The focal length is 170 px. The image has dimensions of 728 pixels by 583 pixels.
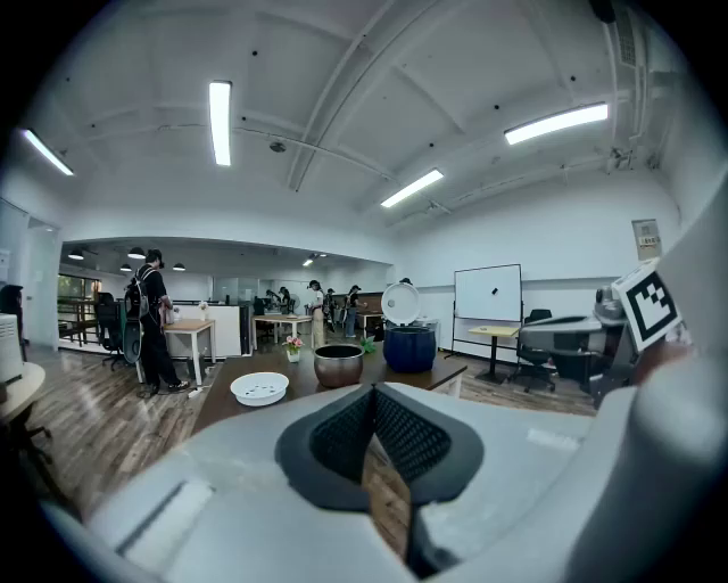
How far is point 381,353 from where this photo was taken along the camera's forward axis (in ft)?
3.720

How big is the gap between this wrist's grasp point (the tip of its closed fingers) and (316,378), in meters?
0.743

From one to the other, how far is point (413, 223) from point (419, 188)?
1829 millimetres

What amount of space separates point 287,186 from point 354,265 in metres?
3.515

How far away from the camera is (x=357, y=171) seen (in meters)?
2.631

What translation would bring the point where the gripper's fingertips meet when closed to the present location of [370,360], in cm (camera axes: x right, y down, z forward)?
(-0.9, 32.1, 89.3)

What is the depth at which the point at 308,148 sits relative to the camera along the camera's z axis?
6.592 ft

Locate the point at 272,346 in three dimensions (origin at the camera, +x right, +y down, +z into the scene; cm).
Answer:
(-219.7, 108.6, 348.3)

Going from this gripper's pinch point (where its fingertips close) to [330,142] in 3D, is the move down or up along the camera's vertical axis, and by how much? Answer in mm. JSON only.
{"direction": "up", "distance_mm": 2221}

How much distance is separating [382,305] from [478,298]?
2.450 m

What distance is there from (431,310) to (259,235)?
3.821 m

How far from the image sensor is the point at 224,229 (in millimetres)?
2355

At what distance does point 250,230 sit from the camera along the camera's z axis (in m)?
2.617

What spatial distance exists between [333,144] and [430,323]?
370.9cm

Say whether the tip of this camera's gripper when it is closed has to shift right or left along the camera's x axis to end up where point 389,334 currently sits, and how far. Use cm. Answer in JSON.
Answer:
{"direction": "right", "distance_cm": 9.0}

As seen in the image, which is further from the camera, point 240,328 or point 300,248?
point 300,248

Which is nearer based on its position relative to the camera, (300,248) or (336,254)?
(300,248)

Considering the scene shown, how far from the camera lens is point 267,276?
5169 millimetres

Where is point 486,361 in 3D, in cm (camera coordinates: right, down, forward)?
(210.9, 115.3, 269.4)

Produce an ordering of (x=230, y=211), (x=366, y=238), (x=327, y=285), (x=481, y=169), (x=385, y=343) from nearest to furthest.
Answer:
1. (x=385, y=343)
2. (x=481, y=169)
3. (x=230, y=211)
4. (x=366, y=238)
5. (x=327, y=285)

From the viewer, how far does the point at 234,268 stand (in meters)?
4.607

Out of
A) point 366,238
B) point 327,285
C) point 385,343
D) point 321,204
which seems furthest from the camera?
point 327,285

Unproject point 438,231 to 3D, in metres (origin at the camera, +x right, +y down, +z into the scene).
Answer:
(1.481, -1.453, 3.472)

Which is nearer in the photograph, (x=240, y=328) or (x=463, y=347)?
(x=240, y=328)

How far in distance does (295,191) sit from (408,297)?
3407 mm

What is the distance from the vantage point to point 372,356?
1.065 meters

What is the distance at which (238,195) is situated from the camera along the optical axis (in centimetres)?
241.9
